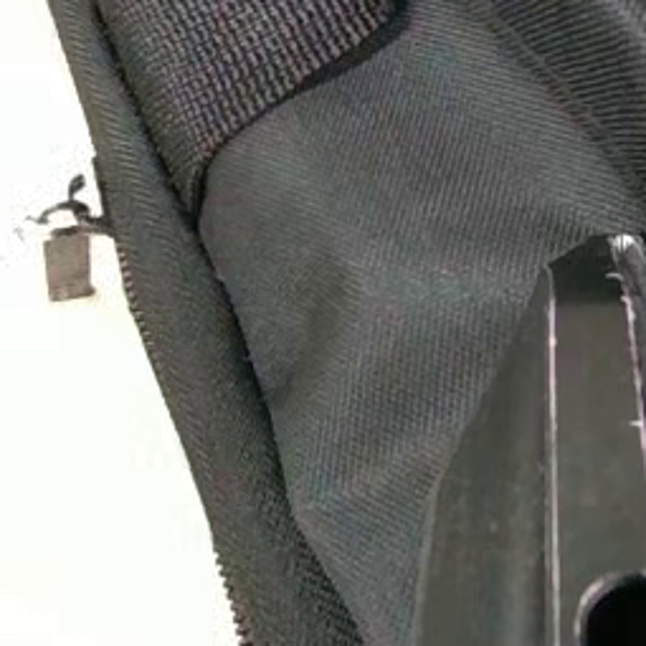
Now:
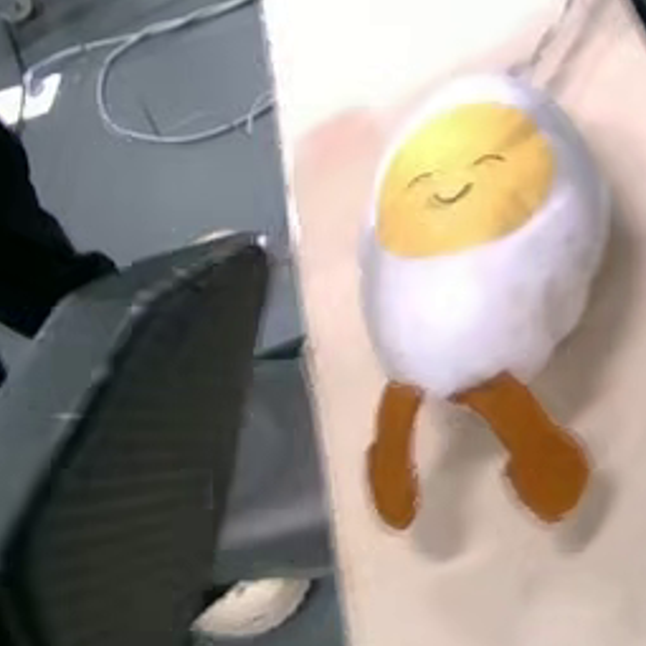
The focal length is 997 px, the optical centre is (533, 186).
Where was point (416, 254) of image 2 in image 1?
out of view
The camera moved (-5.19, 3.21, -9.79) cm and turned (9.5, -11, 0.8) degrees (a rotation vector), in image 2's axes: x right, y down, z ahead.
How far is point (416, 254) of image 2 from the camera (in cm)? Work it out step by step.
In image 1: out of view, so can't triangulate
Depth ~ 22.9 cm
